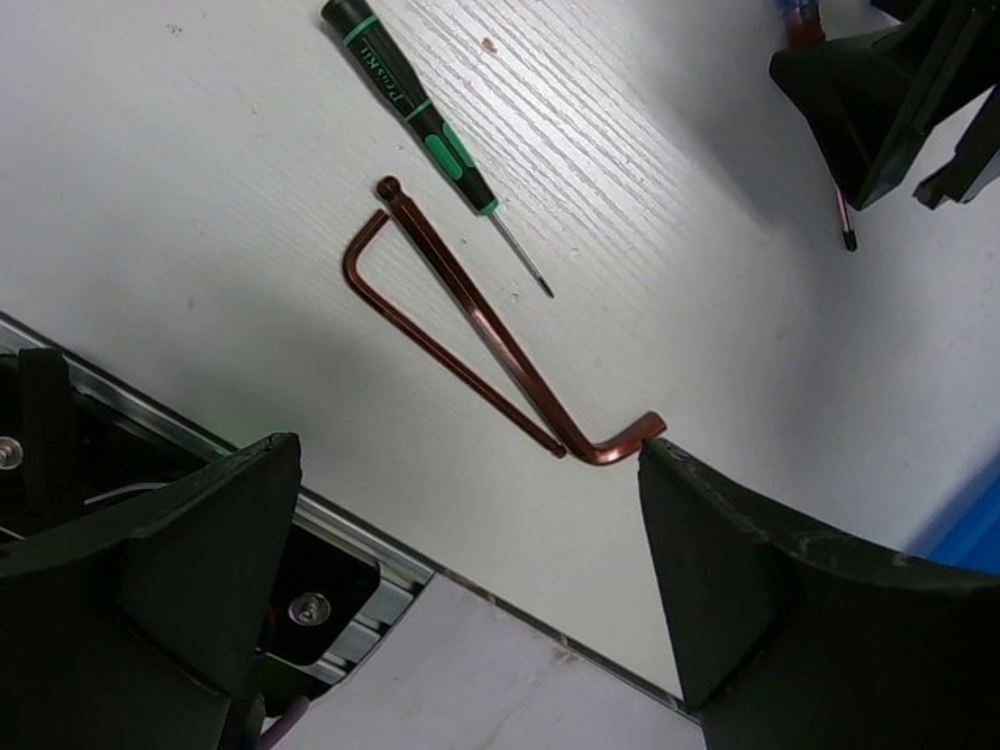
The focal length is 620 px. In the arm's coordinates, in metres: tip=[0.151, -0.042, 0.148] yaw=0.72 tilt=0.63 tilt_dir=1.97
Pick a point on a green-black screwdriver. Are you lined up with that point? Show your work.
Green-black screwdriver: at (403, 92)
Going straight down, the gripper lands at: (411, 333)
Gap right in the image ≈ -0.001 m
Gap up in the image ≈ 0.098 m
Image right, in the arm's axes = (cos(yaw), sin(yaw)) = (cos(0.72), sin(0.72)) = (0.752, 0.659)
Image up, in the arm's axes = (-sin(yaw), cos(yaw)) = (-0.659, 0.752)
Move = gap right · image right + gap up · image up = -0.001 · (0.752, 0.659) + 0.098 · (-0.659, 0.752) = (-0.065, 0.073) m
New position = tip + move = (0.151, -0.042) + (-0.065, 0.073) = (0.086, 0.031) m
Length of the move = √((-0.065)² + 0.073²) = 0.098 m
Lined up (within 0.02 m)? 0.098 ≥ 0.02, so no
